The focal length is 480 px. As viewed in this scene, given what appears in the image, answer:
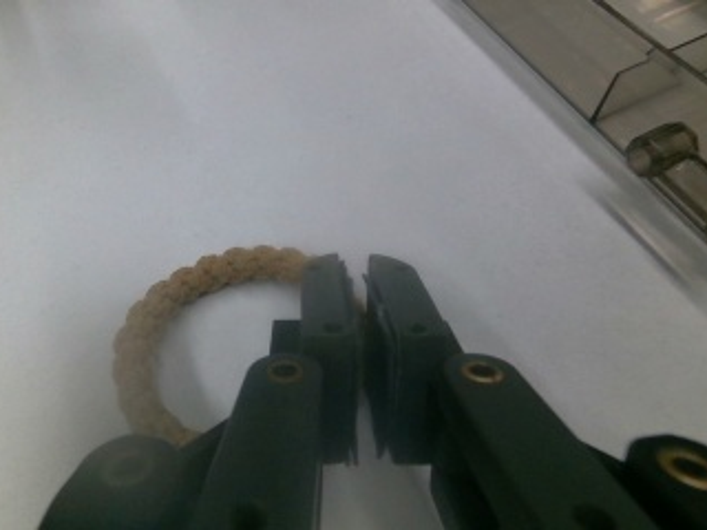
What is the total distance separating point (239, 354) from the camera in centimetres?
11.4

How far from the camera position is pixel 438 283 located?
0.122 m

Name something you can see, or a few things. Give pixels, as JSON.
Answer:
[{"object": "braided rope ring", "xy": [175, 321]}]

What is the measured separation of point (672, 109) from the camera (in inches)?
5.80

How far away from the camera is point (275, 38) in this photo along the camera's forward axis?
170mm

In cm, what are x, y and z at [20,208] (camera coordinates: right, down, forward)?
(-10.1, -1.7, 13.7)

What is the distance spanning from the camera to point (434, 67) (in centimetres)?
15.9

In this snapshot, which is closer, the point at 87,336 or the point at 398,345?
the point at 398,345

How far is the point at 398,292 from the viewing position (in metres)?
0.085

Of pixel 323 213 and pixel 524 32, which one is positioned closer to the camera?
pixel 323 213

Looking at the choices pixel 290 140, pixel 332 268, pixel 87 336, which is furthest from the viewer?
pixel 290 140

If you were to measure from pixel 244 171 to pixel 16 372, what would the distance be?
3.17 inches

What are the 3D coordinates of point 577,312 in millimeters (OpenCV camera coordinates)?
(53, 11, 118)

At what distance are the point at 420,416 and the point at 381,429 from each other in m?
0.016

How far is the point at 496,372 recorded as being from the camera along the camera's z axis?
0.068 m

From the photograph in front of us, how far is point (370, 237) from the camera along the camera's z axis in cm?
12.9

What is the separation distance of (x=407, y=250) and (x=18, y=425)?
104 millimetres

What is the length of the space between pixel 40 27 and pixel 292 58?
106mm
